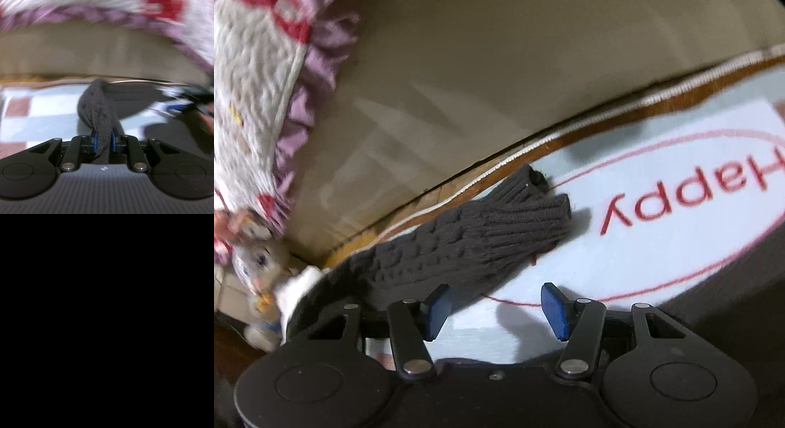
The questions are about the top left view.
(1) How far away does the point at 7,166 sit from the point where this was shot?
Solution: 4.7 cm
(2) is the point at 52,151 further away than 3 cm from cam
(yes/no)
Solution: Yes
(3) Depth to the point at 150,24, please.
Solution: 29.8 cm
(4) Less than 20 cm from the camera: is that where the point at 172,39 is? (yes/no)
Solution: No
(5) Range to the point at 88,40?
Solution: 30.9 cm
